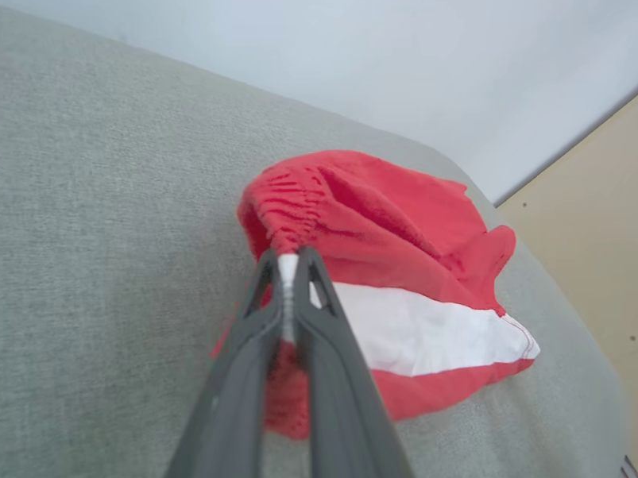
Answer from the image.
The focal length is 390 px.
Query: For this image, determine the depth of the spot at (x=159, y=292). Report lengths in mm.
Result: Close to 168 millimetres.
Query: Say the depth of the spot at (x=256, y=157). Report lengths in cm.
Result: Estimated at 28.5 centimetres.
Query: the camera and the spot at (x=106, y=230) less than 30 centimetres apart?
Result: Yes.
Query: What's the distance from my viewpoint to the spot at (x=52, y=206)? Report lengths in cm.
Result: 16.0 centimetres, roughly.
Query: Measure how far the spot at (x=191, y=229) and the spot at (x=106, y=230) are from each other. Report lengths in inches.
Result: ~1.7 inches
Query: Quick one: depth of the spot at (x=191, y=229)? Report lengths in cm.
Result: The camera is 20.1 centimetres from the spot at (x=191, y=229).
